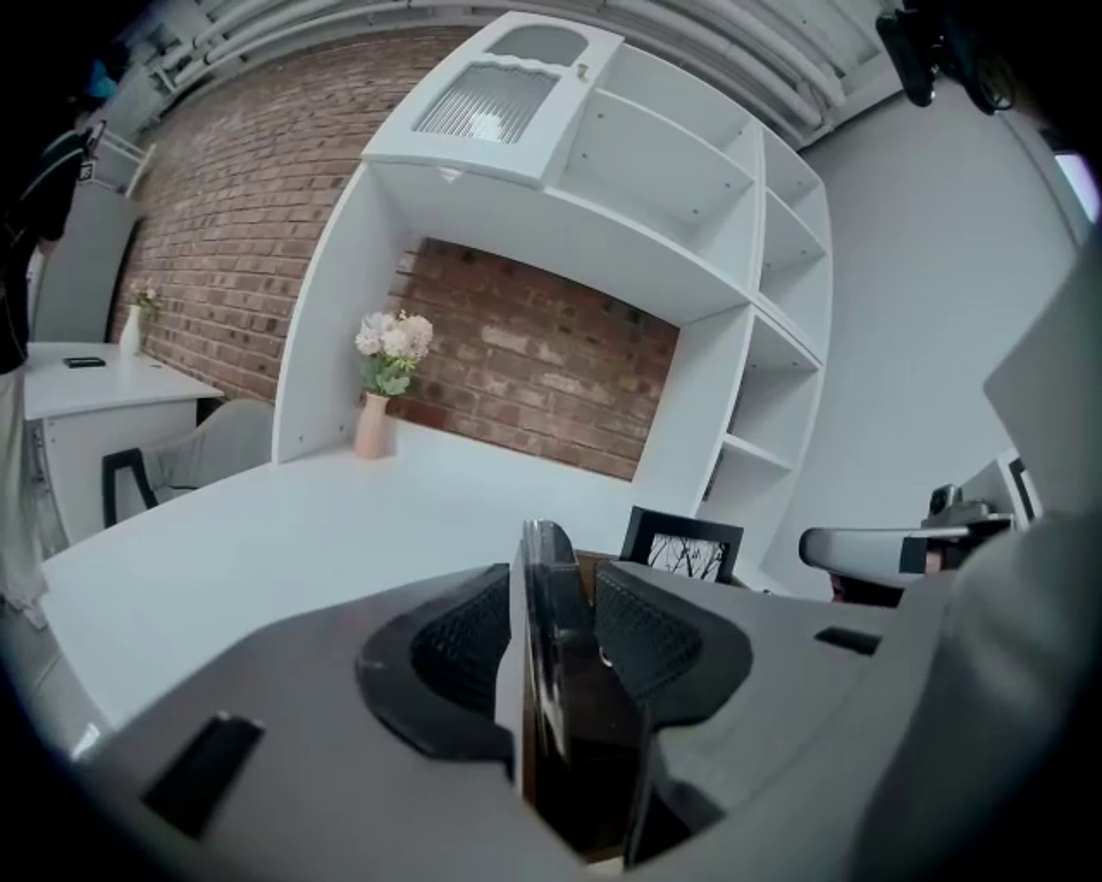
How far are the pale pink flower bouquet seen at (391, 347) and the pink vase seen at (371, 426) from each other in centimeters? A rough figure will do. 18
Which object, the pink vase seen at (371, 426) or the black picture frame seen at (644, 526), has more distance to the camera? pink vase
